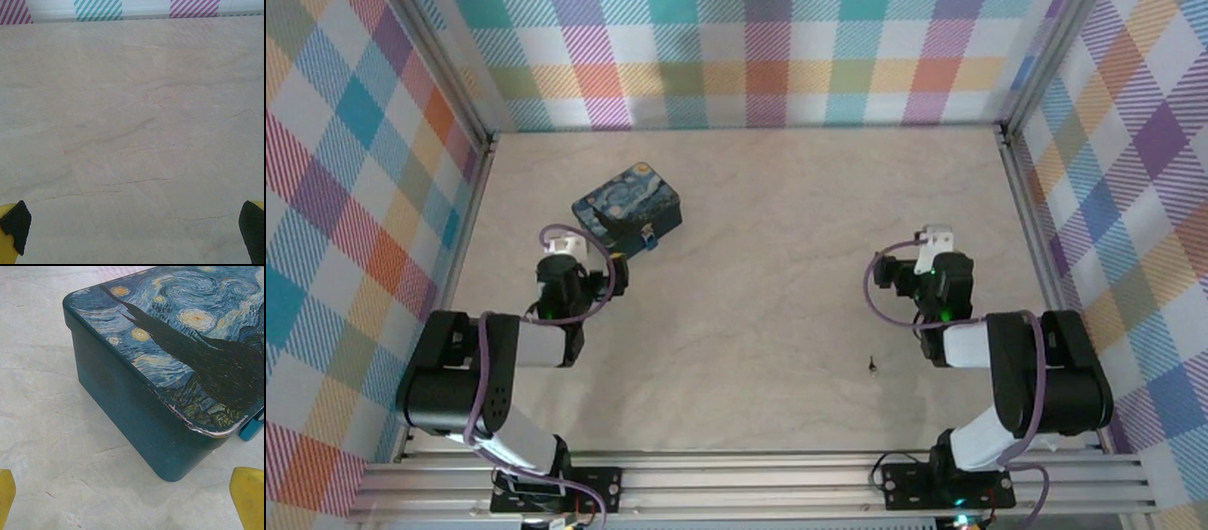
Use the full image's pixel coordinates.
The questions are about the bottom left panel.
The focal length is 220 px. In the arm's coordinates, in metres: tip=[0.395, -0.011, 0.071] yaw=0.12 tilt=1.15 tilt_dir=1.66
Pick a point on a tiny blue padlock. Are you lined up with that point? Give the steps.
Tiny blue padlock: at (257, 426)
Where the gripper would land if lowered straight down: (115, 509)
Gap right in the picture ≈ 0.100 m
Gap up in the picture ≈ 0.050 m
Picture right, in the arm's axes = (cos(yaw), sin(yaw)) = (cos(0.12), sin(0.12)) = (0.993, 0.120)
Picture up, in the arm's axes = (-sin(yaw), cos(yaw)) = (-0.120, 0.993)
Move = gap right · picture right + gap up · picture up = 0.100 · (0.993, 0.120) + 0.050 · (-0.120, 0.993) = (0.093, 0.062) m
New position = tip + move = (0.395, -0.011) + (0.093, 0.062) = (0.488, 0.051) m
Length of the move = √(0.093² + 0.062²) = 0.112 m
Lined up (within 0.02 m)? 0.112 ≥ 0.02, so no
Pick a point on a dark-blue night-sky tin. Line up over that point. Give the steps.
Dark-blue night-sky tin: at (178, 359)
Where the gripper would land if lowered straight down: (115, 509)
Gap right in the picture ≈ 0.027 m
Gap up in the picture ≈ 0.052 m
Picture right, in the arm's axes = (cos(yaw), sin(yaw)) = (cos(0.12), sin(0.12)) = (0.993, 0.120)
Picture up, in the arm's axes = (-sin(yaw), cos(yaw)) = (-0.120, 0.993)
Move = gap right · picture right + gap up · picture up = 0.027 · (0.993, 0.120) + 0.052 · (-0.120, 0.993) = (0.021, 0.055) m
New position = tip + move = (0.395, -0.011) + (0.021, 0.055) = (0.416, 0.044) m
Length of the move = √(0.021² + 0.055²) = 0.059 m
Lined up before the move (within 0.02 m)? 0.059 ≥ 0.02, so no
